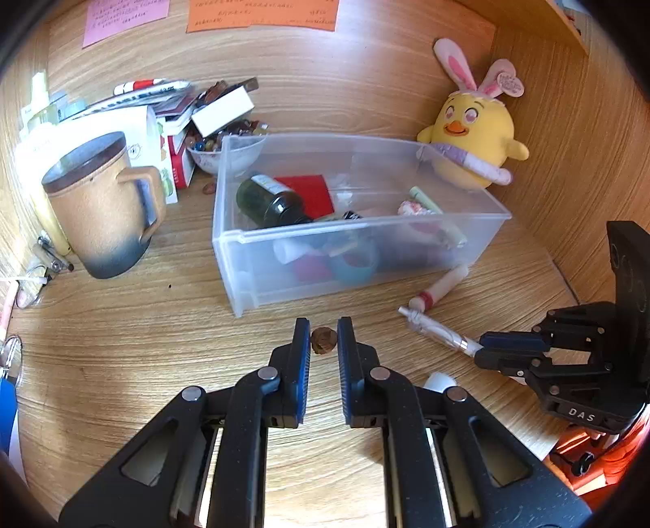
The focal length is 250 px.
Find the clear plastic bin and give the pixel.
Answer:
(284, 284)

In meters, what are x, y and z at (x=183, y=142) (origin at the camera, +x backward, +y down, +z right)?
(-0.247, -0.149, -0.175)

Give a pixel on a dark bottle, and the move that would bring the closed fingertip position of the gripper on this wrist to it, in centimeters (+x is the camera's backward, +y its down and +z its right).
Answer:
[269,200], offset (-5.5, -8.3, -4.3)

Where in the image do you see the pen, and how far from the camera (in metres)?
(436, 329), 0.174 metres

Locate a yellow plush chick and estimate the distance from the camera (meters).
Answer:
(471,138), 0.293 meters

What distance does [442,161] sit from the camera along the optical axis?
27.0cm

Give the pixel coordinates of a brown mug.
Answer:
(101, 210)

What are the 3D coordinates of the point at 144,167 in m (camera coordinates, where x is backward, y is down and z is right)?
(-0.144, -0.073, -0.138)

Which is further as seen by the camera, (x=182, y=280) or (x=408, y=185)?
(x=408, y=185)

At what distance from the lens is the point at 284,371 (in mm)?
82

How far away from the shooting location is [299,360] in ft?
0.28

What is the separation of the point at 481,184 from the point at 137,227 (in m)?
0.45

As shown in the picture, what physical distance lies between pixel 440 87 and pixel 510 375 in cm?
46.3

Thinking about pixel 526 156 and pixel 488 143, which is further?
pixel 488 143

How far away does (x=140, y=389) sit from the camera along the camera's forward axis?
120mm

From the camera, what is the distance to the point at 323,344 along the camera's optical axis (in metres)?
0.12

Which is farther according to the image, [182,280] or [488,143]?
[488,143]

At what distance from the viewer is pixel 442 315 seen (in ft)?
0.64

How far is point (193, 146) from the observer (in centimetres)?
24.9

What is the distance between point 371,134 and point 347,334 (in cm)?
39.6

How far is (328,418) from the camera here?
13.3 cm

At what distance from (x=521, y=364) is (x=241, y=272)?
0.20 metres
